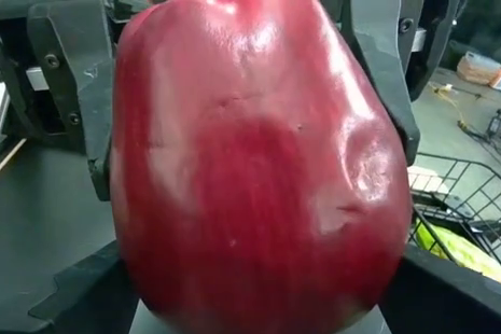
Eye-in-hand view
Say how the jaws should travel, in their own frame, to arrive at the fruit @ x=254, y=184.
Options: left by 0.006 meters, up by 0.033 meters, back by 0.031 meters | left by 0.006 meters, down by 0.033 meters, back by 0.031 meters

left by 0.006 meters, up by 0.033 meters, back by 0.031 meters

